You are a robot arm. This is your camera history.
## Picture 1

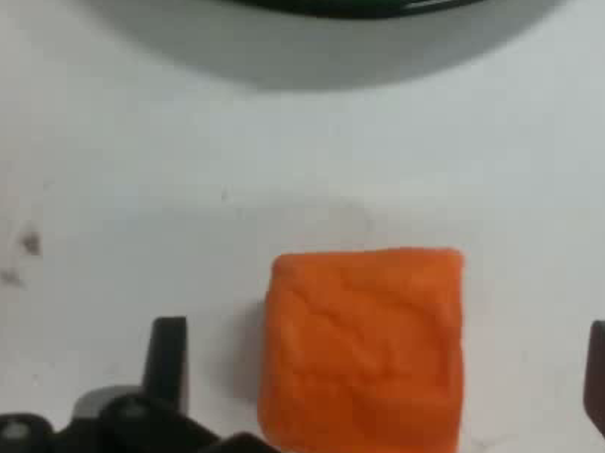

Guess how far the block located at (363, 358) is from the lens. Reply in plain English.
Its depth is about 20.7 cm.
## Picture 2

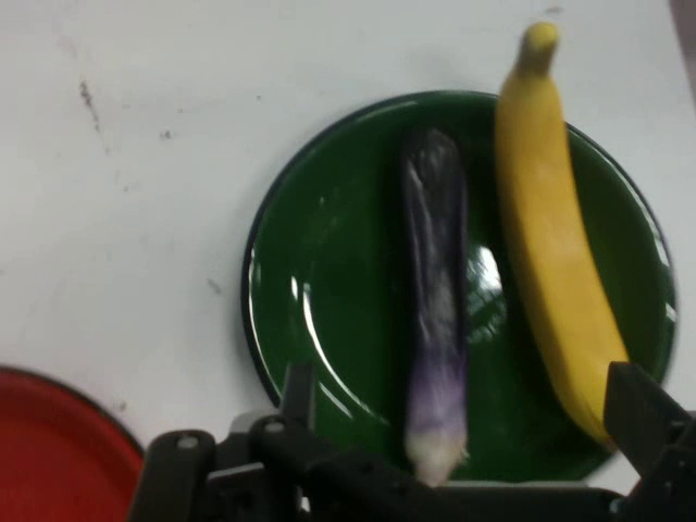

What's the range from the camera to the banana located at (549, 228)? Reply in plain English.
It's roughly 33.3 cm from the lens.
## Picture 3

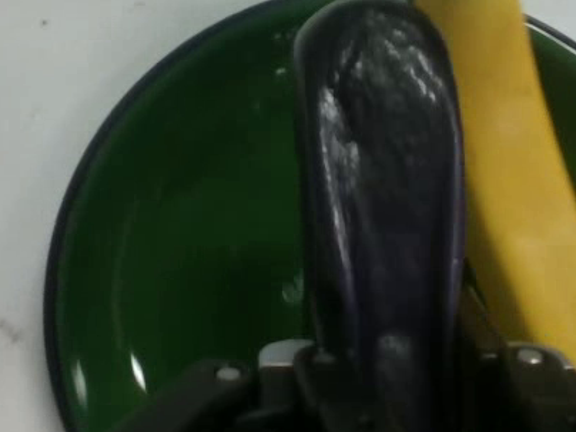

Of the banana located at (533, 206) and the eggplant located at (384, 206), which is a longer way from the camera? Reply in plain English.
The banana is the farther one.
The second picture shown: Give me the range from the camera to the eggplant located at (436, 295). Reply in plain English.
The eggplant located at (436, 295) sits about 33.7 cm away.
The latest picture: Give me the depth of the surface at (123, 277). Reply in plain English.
Somewhere near 31.3 cm.
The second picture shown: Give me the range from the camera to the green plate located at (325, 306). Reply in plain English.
36.9 cm from the camera.
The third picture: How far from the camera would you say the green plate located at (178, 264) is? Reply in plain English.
Its depth is about 32.0 cm.
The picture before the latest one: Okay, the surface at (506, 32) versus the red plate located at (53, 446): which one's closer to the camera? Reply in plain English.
That would be the red plate located at (53, 446).
